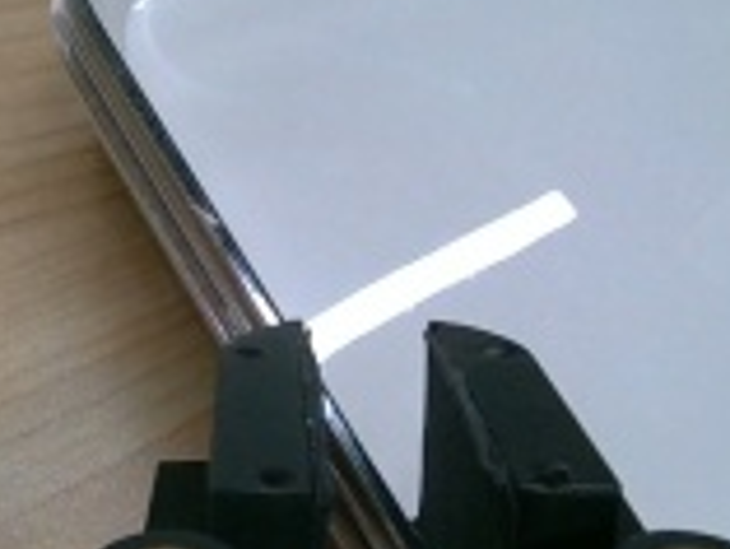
Q1. Along the camera's optical axis, how much farther is the spot at [518, 95] than the spot at [476, 304]? Don't use digits.
A1. three centimetres

Q2. I want to know how far the spot at [653, 25] is from the spot at [476, 304]. Don't use digits.
A2. eight centimetres

Q3. Please tell me the depth of the spot at [653, 25] as seen from the camera. Don't use digits.
A3. nineteen centimetres

Q4. Please tell me the depth of the spot at [281, 304] as seen from the camera. Don't use digits.
A4. thirteen centimetres

Q5. Give an estimate of the distance between the spot at [281, 304] and the spot at [695, 30]. Don't use digits.
A5. eleven centimetres

Q6. Which of these two is further from the camera: the spot at [132, 504], the spot at [723, 58]?
A6. the spot at [723, 58]

Q7. Range to the spot at [695, 30]? Don't use digits.
A7. twenty centimetres

Q8. How far off is the spot at [723, 58] from the spot at [132, 504]? Don't use digits.
A8. fourteen centimetres

